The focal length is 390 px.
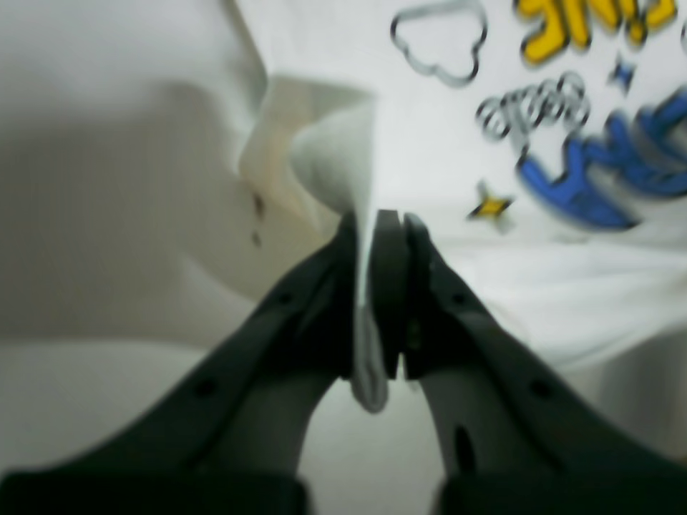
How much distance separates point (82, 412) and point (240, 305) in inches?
3.00

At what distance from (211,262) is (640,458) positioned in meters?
0.168

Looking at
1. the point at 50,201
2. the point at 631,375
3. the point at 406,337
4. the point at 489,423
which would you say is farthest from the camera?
the point at 631,375

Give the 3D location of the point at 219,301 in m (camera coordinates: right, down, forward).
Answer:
(-0.056, 0.020, 0.183)

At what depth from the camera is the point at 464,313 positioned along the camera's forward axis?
8.0 centimetres

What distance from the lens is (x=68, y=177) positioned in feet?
0.556

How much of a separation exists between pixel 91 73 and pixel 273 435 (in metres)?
0.173

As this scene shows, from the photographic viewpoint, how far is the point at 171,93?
17.8 cm

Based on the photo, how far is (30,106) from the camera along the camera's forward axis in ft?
0.547

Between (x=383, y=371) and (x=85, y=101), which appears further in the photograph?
(x=85, y=101)

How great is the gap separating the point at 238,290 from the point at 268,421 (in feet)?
0.392

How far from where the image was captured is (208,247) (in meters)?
0.182

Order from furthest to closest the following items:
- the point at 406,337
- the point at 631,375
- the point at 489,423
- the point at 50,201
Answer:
1. the point at 631,375
2. the point at 50,201
3. the point at 406,337
4. the point at 489,423

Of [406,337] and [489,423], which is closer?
[489,423]

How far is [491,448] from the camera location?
0.064m

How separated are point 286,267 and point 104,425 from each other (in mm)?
101

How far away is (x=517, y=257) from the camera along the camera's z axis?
0.198 metres

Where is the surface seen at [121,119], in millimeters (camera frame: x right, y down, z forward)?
(-94, -59, 174)

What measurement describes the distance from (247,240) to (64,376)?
9.2 centimetres

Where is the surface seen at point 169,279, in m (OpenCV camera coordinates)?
(-0.076, 0.010, 0.178)

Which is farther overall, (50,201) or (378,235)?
(50,201)

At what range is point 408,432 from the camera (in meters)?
0.205

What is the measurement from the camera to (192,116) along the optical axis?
0.180 metres
